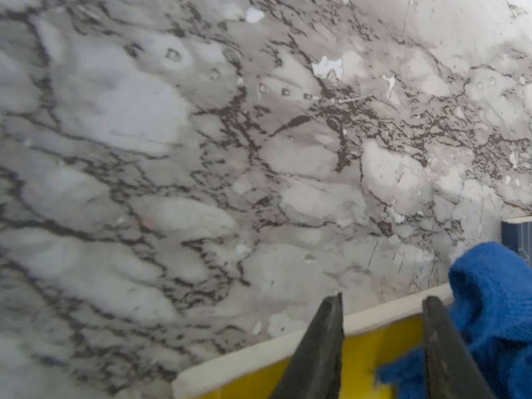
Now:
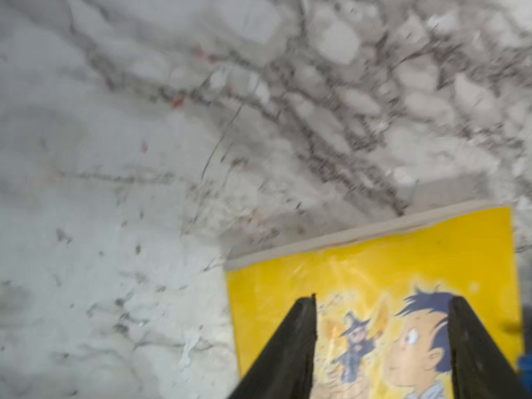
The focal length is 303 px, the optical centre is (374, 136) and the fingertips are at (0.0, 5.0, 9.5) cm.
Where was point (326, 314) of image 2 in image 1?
out of view
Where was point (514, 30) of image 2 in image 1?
[440, 74]
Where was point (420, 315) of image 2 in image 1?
out of view
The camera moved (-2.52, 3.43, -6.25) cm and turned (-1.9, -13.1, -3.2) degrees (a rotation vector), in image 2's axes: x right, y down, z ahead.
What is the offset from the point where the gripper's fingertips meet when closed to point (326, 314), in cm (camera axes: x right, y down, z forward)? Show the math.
In image 1: out of view, so can't triangulate
Depth by eye ≈ 13.8 cm
Right of the camera ≈ -2.2 cm
Down from the camera ≈ 7.6 cm
Offset = (right, down, depth) − fingertips = (-2.2, 7.6, 13.8) − (0.0, 5.0, 9.5) = (-2.2, 2.6, 4.3) cm
Would the fingertips close on that exact spot? no
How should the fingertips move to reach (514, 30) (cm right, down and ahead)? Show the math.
In image 1: (440, 74)
Lens distortion: small, but non-square pixels can throw off triangulation
Depth by eye ≈ 19.9 cm
Right of the camera ≈ 9.2 cm
Down from the camera ≈ -6.5 cm
Offset = (right, down, depth) − fingertips = (9.2, -6.5, 19.9) − (0.0, 5.0, 9.5) = (9.2, -11.5, 10.4) cm
Would the fingertips close on that exact spot? no
